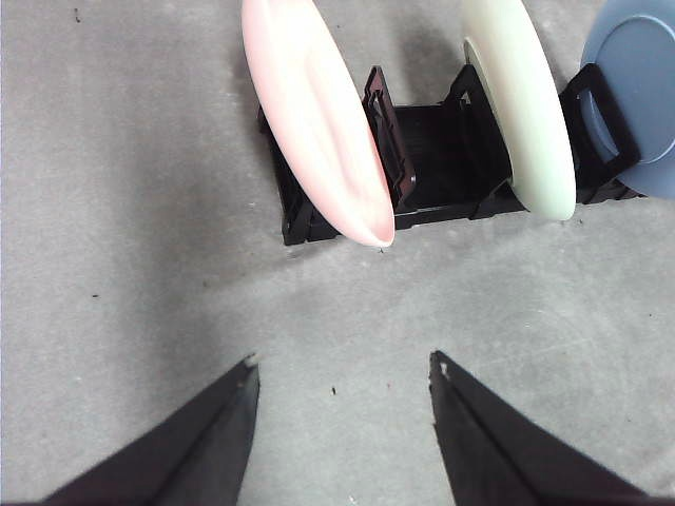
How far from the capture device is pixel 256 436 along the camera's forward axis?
0.329 m

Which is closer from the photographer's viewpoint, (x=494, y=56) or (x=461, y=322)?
(x=494, y=56)

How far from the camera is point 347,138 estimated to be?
13.37 inches

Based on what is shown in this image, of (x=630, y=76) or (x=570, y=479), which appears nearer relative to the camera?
(x=570, y=479)

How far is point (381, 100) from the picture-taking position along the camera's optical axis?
37.3 cm

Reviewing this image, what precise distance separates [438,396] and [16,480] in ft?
0.982

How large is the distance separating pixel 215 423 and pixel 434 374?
51 millimetres

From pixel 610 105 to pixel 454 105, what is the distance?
5.53 inches

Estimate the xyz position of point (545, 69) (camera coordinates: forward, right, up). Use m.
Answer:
(0.290, 0.121, 0.111)

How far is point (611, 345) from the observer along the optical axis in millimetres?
432

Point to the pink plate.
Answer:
(316, 117)

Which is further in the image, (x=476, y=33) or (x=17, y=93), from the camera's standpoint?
(x=17, y=93)

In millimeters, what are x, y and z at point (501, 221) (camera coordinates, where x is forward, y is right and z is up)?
(449, 146, 30)

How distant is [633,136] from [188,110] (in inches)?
15.15

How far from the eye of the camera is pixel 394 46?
0.494 meters

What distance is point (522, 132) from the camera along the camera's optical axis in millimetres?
307

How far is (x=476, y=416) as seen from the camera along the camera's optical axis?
0.088 meters

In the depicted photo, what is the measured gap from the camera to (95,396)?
312 millimetres
